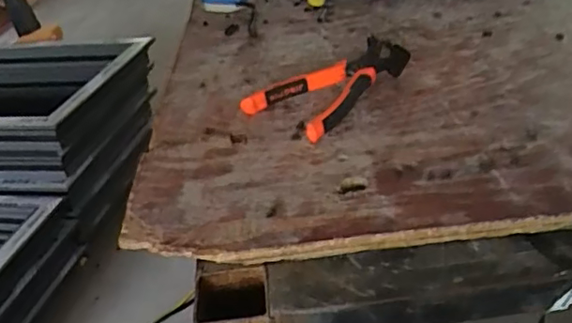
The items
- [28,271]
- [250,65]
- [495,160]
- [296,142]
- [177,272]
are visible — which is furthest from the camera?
[177,272]

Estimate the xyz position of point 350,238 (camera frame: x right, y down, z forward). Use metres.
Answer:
(0.043, 0.051, 0.391)

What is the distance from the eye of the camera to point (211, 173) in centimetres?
48.2

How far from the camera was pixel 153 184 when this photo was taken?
1.545ft

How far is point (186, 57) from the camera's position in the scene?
705 millimetres

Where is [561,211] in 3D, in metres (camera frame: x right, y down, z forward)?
(0.181, 0.033, 0.388)

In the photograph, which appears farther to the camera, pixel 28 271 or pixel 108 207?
pixel 108 207

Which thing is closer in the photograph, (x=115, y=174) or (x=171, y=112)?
(x=171, y=112)

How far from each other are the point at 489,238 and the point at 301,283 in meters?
0.130

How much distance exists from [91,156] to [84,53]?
13.98 inches

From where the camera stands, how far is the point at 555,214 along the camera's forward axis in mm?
386

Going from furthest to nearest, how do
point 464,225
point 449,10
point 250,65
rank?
1. point 449,10
2. point 250,65
3. point 464,225

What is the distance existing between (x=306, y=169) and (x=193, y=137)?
121 millimetres

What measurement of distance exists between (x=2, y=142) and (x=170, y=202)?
102.1 cm

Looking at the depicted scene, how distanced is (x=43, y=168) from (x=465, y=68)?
103.4cm

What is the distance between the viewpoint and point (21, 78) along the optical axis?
173.8 centimetres

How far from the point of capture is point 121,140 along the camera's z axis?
155.2cm

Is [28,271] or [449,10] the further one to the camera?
[28,271]

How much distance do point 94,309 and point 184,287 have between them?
0.224 metres

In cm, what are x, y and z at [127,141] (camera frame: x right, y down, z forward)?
(-42.3, -5.4, 156.7)

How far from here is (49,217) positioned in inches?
50.01

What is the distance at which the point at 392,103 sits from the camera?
554 millimetres

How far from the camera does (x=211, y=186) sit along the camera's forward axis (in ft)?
1.515
